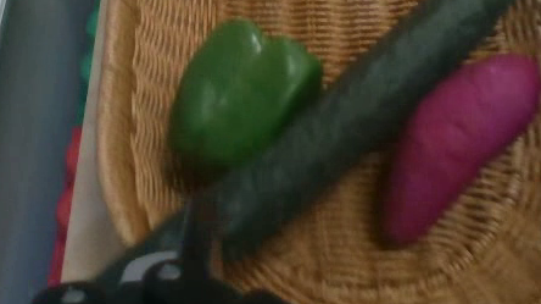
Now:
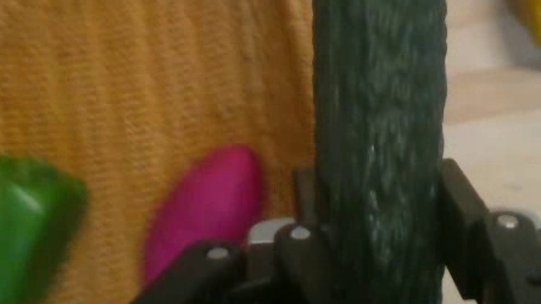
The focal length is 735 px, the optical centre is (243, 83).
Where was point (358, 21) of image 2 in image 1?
out of view
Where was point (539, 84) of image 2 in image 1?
out of view
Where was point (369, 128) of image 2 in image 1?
out of view
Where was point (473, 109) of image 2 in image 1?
out of view
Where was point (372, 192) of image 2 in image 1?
out of view
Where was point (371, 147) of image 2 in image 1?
out of view
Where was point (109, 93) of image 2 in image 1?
[340, 17]
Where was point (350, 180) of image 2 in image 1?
out of view
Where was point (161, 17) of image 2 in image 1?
out of view
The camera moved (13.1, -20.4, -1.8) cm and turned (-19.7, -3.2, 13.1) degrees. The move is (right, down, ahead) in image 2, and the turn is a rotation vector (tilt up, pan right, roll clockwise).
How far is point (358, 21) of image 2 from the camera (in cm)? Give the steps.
Match in image 1: out of view, so can't triangulate
Depth by eye ≈ 15.4 cm
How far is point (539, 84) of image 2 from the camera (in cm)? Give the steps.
Match in image 1: out of view, so can't triangulate
Depth by eye ≈ 35.4 cm
